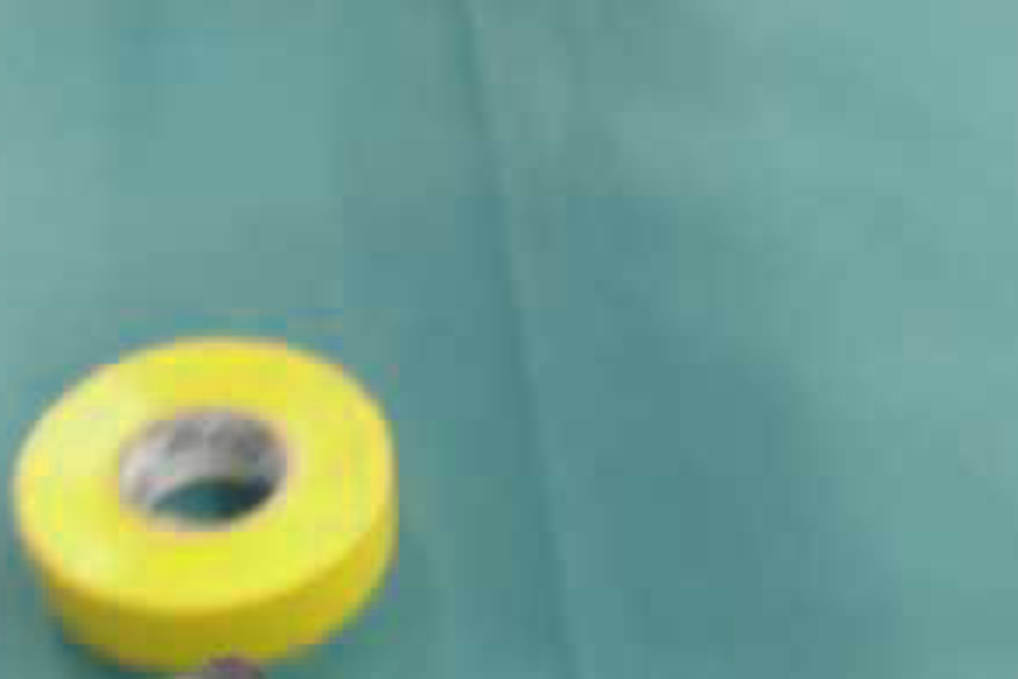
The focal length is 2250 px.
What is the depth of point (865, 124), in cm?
57.0
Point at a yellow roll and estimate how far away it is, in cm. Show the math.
Pixel: (155, 589)
Endpoints: (19, 524), (395, 480)
Size in the image = sqrt((395 - 19)^2 + (524 - 480)^2) = 379 px
Real size: about 7.4 cm
Distance = focal length * real size / size in the image = 2250 * 7.4 / 379 = 43.9 cm
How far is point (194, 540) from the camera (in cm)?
43.9
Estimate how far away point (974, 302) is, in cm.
52.5
